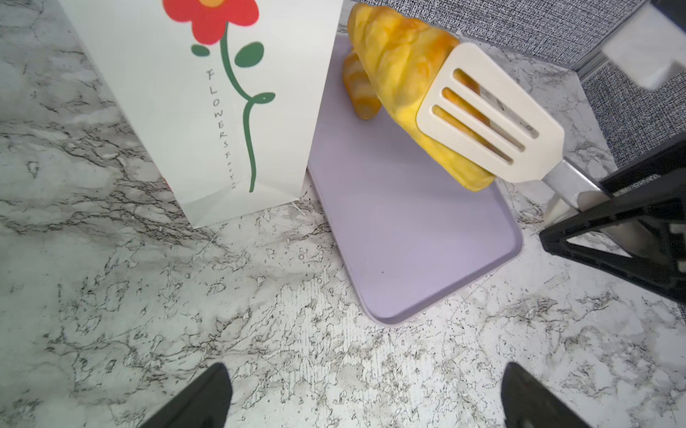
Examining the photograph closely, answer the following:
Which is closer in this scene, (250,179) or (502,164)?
(502,164)

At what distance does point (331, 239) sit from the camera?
0.319 m

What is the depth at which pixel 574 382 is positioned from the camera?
1.100ft

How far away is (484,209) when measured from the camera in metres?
0.392

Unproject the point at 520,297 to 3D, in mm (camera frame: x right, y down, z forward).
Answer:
(242, 106, 359)

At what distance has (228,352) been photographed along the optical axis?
0.839 ft

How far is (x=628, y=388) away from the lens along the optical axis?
35.3 cm

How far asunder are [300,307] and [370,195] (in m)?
0.151

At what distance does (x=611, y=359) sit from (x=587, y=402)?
0.272 feet

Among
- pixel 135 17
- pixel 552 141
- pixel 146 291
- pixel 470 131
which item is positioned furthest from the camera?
pixel 146 291

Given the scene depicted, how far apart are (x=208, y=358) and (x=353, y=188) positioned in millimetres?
220

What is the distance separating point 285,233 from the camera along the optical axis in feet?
1.010

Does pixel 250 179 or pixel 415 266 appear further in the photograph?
pixel 415 266

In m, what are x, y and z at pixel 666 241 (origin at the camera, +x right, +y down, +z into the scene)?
(0.166, 0.013, 0.130)

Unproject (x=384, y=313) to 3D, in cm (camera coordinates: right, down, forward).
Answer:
(4.7, 10.2, 30.2)

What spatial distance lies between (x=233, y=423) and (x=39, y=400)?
0.135 m

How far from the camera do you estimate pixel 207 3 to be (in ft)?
0.405

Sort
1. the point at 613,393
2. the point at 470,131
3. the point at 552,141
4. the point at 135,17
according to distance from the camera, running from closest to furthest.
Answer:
the point at 135,17
the point at 552,141
the point at 470,131
the point at 613,393

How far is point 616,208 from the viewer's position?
0.138 m

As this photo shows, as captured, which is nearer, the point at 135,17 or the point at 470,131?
the point at 135,17

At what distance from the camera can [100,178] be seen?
0.921 ft

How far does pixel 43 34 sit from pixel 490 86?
0.437 m

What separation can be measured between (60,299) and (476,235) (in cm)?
43.6
